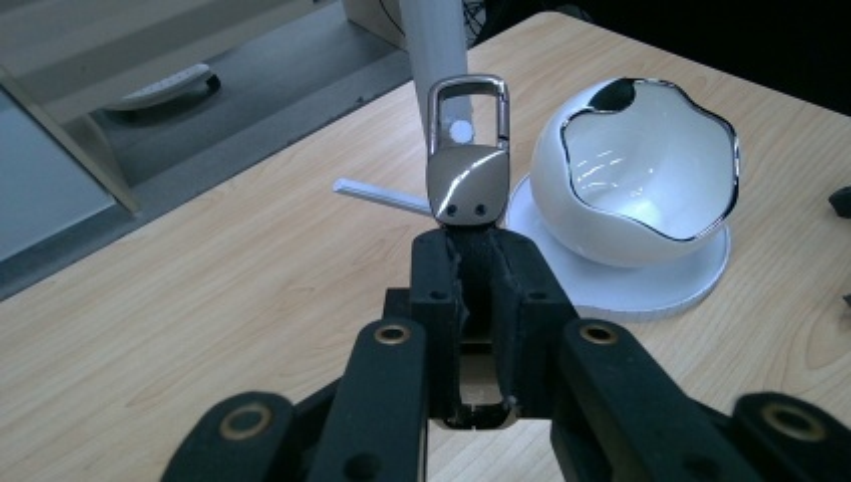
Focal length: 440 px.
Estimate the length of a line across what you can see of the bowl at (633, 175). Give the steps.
Physical span ≈ 13.4 cm
Opposite edges: (530, 172), (737, 172)
Span in pixels = 737 - 530 = 207 px
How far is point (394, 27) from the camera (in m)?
1.74
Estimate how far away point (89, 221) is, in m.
1.32
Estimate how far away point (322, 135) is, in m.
0.49
